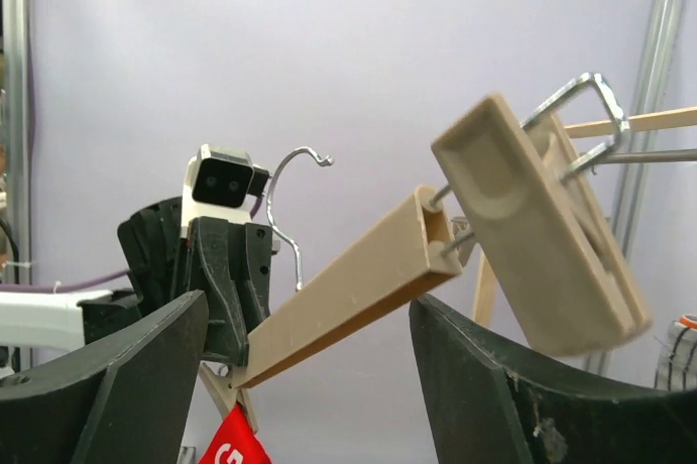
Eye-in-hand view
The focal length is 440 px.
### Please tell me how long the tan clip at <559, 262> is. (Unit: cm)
5.4

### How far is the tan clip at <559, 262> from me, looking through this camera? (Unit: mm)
83

